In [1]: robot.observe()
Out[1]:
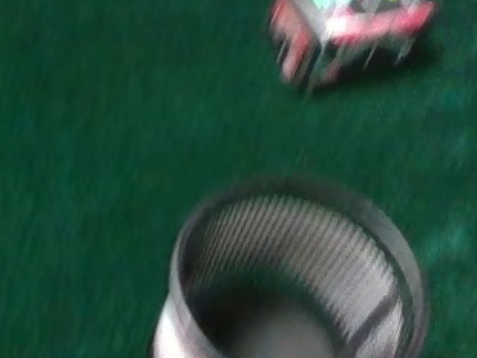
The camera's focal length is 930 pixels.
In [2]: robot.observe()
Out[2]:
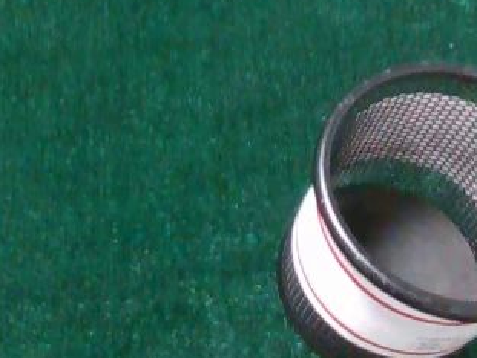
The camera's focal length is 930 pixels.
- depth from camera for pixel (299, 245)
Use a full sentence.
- From where the picture was taken, pixel (299, 245) is about 34.6 cm away.
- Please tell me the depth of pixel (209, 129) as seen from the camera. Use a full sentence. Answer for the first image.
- The camera sees pixel (209, 129) at a depth of 46.2 cm.
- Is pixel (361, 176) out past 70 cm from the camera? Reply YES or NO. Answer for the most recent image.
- NO
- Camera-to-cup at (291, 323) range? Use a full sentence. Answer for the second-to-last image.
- The depth at the cup at (291, 323) is 40.3 cm.
